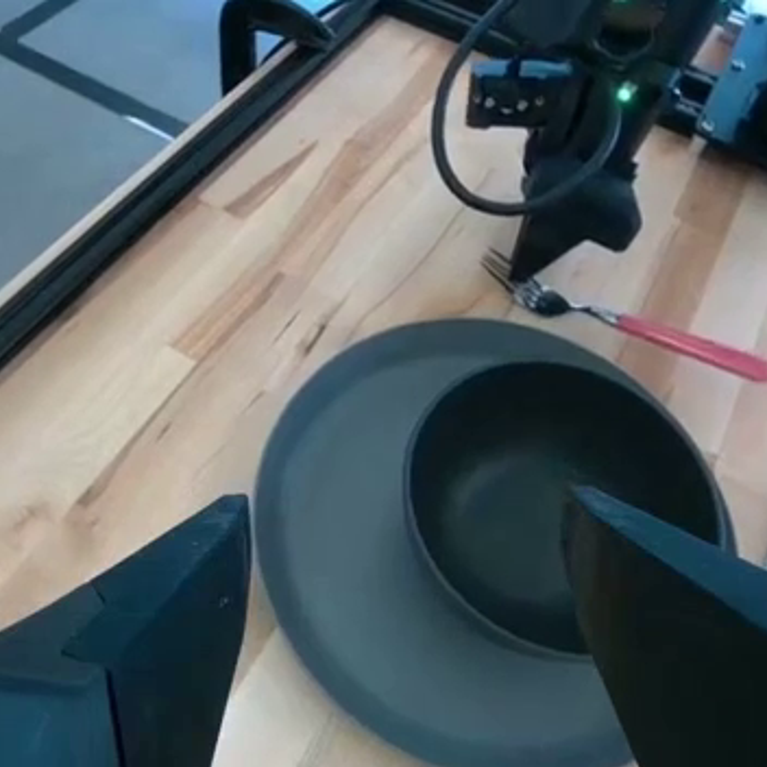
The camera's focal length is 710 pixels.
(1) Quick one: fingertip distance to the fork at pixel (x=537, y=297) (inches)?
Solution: ~16.1 in
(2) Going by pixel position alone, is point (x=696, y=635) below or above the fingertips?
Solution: below
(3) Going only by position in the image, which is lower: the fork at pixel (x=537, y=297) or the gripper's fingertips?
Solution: the gripper's fingertips
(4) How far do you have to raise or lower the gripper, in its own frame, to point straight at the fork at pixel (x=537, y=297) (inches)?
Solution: down 1.7 in
